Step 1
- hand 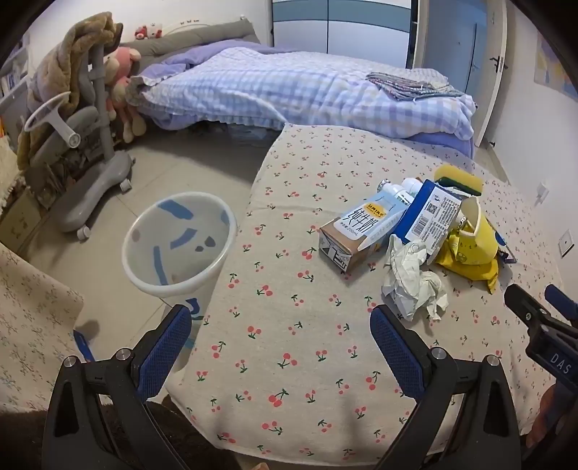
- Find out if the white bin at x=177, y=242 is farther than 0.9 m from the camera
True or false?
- False.
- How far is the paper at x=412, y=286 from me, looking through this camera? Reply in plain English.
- Around 0.176 m.
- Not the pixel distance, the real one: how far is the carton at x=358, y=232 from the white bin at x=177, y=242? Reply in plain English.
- That's roughly 0.343 m.
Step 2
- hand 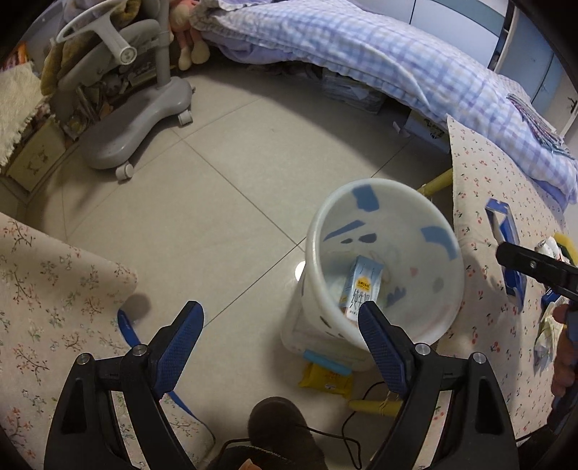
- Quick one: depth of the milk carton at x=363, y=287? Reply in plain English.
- About 0.324 m from the camera.
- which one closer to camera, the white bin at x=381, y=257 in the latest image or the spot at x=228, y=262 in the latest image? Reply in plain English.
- The white bin at x=381, y=257 in the latest image, by the look of it.
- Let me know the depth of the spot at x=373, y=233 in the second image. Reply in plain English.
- 0.321 m from the camera.
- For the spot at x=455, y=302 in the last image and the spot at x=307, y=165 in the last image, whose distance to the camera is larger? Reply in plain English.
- The more distant is the spot at x=307, y=165 in the last image.
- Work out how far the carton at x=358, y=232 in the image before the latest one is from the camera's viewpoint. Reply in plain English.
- Around 0.225 m.
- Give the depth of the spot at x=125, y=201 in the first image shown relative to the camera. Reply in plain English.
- I'd say 0.828 m.
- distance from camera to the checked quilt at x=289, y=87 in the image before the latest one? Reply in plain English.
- That's 0.545 m.
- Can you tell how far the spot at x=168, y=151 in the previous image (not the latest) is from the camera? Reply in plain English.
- Somewhere near 1.076 m.
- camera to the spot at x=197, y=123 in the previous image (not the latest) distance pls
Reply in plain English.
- 1.143 m, roughly.
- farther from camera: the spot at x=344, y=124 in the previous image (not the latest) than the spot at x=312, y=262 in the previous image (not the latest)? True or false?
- True.
